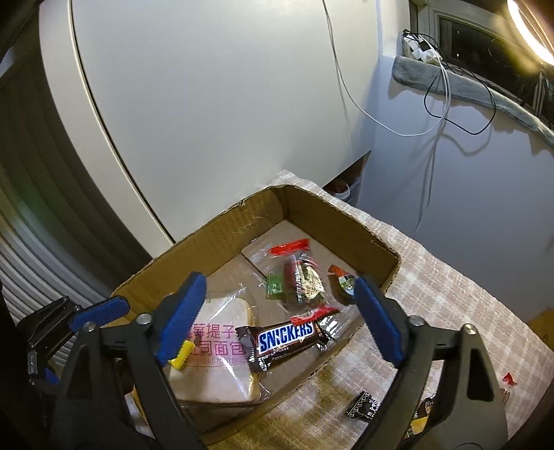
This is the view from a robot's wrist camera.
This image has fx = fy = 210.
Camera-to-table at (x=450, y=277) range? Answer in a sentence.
The camera is separated from the table at (x=450, y=277) by 19.4 cm.
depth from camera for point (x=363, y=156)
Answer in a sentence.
In camera coordinates, point (x=363, y=156) has a depth of 65.8 cm.
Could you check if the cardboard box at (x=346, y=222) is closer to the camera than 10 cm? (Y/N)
N.
